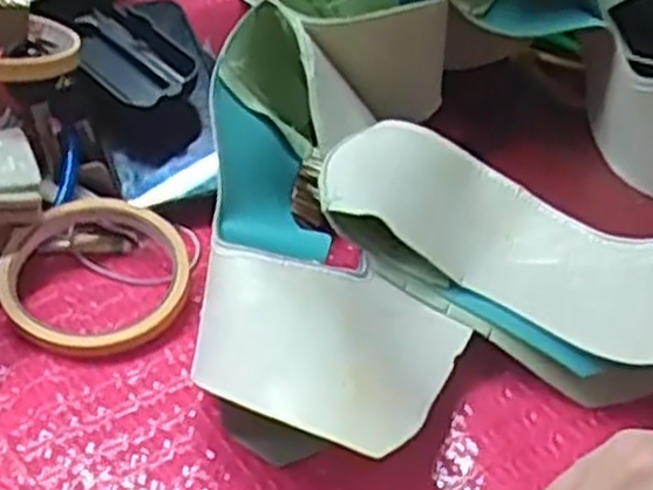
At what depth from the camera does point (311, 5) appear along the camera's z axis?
527 mm

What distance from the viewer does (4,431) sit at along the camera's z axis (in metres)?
0.398

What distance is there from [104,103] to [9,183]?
3.83 inches

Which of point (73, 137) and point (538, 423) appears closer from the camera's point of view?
point (538, 423)

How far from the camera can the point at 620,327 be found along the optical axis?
0.396 metres

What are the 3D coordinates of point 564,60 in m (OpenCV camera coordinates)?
(0.158, -0.122, 0.614)

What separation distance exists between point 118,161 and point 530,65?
276 mm

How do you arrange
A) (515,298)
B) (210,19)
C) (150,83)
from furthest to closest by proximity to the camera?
1. (210,19)
2. (150,83)
3. (515,298)

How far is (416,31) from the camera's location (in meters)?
0.523

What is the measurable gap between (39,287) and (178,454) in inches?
5.33

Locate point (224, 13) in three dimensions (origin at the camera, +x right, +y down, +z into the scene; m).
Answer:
(-0.072, -0.165, 0.674)

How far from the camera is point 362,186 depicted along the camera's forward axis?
429 mm

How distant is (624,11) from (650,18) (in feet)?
0.066

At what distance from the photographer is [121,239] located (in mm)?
497

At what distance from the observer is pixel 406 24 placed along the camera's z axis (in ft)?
1.651

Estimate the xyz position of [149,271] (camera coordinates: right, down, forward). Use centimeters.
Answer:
(-9.2, 1.4, 48.6)

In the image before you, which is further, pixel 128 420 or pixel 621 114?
pixel 621 114

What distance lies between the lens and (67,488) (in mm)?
376

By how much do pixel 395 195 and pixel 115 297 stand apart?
0.503ft

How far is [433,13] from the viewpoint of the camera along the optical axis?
521mm

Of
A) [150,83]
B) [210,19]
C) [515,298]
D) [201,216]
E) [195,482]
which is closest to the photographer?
[195,482]

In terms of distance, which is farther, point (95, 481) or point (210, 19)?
point (210, 19)

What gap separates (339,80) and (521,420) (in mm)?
202
